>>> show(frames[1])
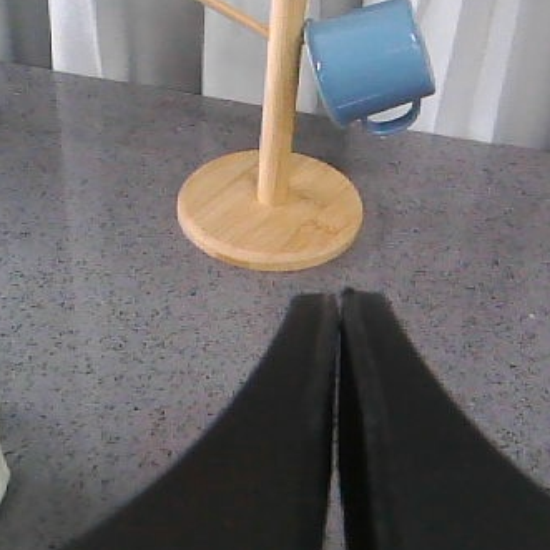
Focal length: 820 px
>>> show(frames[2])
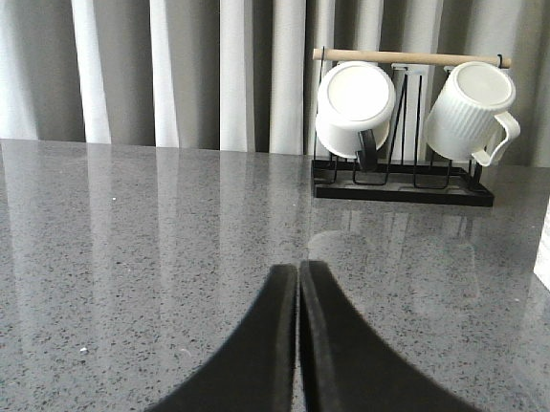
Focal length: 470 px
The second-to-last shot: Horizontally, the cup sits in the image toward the right.
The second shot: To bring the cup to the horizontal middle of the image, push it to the left.
